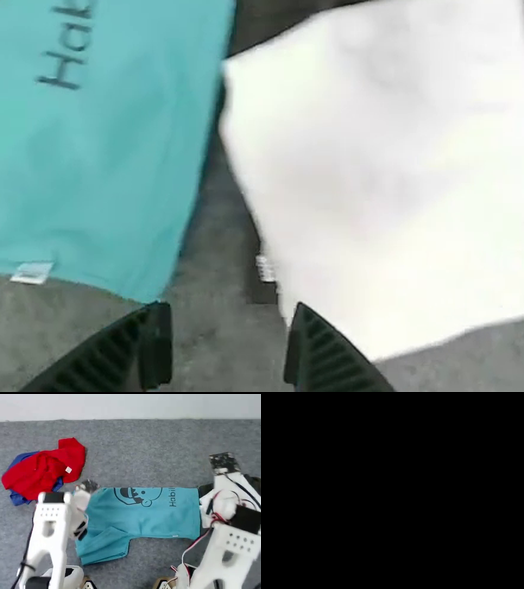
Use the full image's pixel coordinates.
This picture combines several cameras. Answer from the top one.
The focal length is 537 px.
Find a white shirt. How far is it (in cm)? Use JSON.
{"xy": [401, 173], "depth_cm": 25.3}
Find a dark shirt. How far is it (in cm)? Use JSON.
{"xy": [294, 7], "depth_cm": 26.5}
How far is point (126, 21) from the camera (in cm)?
25.9
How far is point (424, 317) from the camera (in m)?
0.257
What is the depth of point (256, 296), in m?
0.278
